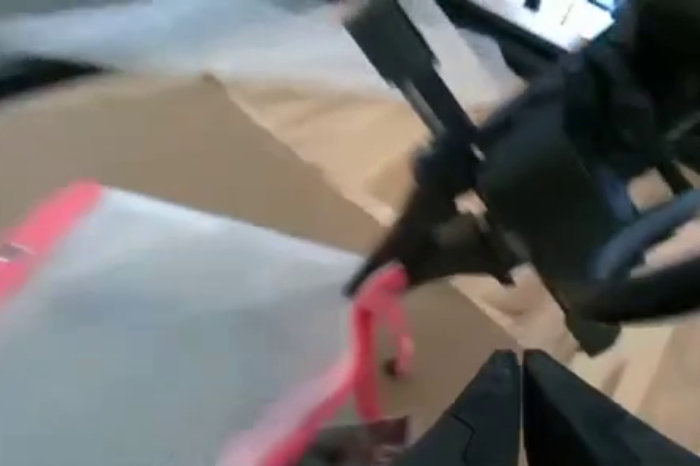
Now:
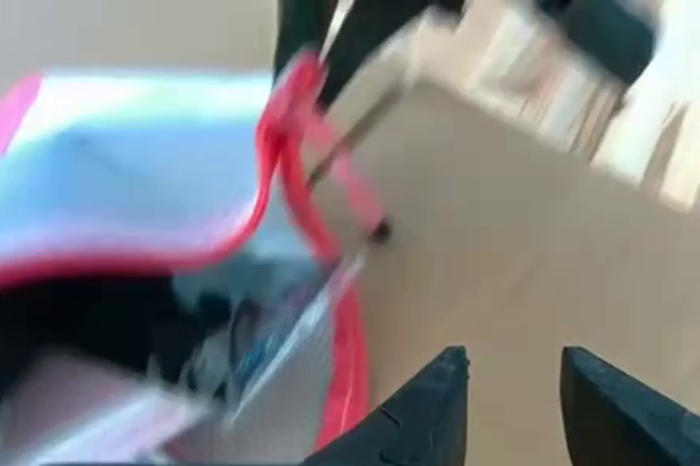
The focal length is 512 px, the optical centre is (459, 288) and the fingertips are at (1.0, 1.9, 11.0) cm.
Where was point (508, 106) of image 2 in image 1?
[504, 318]
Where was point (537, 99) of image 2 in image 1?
[522, 322]
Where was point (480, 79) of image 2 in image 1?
[482, 297]
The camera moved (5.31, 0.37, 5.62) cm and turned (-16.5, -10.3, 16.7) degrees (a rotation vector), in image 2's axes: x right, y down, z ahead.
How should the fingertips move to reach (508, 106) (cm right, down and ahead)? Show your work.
Same point in image 1: (504, 318)
Lens distortion: small
With the camera's turn undone = (504, 318) rotated by (16.5, 10.3, -16.7) degrees = (586, 139)
Shift in x = 586 - 508 = 78 px
Pixels from centre = 586 - 459 = 127 px
Depth = (focal length * move right - pixels from centre * move ahead) / shift = (512 * 5.31 - 127 * 5.62) / 78 = (2718.72 - 713.74) / 78 = 2004.98 / 78 = 25.7 cm
Right of the camera = (x - centre x) * depth / focal length = (508 - 459) * 25.7 / 512 = 2.5 cm
Down from the camera = (y - centre y) * depth / focal length = (106 - 288) * 25.7 / 512 = -9.1 cm
Offset = (right, down, depth) - fingertips = (2.5, -9.1, 25.7) - (1.0, 1.9, 11.0) = (1.5, -11.0, 14.7) cm
Between the fingers? no
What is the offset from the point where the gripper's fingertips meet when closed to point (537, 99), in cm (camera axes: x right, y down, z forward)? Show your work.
Same point in image 1: (522, 322)
Lens distortion: small
With the camera's turn undone = (522, 322) rotated by (16.5, 10.3, -16.7) degrees = (606, 137)
Shift in x = 606 - 537 = 69 px
Pixels from centre = 606 - 459 = 147 px
Depth = (focal length * move right - pixels from centre * move ahead) / shift = (512 * 5.31 - 147 * 5.62) / 69 = (2718.72 - 826.14) / 69 = 1892.58 / 69 = 27.4 cm
Right of the camera = (x - centre x) * depth / focal length = (537 - 459) * 27.4 / 512 = 4.2 cm
Down from the camera = (y - centre y) * depth / focal length = (99 - 288) * 27.4 / 512 = -10.1 cm
Offset = (right, down, depth) - fingertips = (4.2, -10.1, 27.4) - (1.0, 1.9, 11.0) = (3.2, -12.0, 16.4) cm
Between the fingers? no
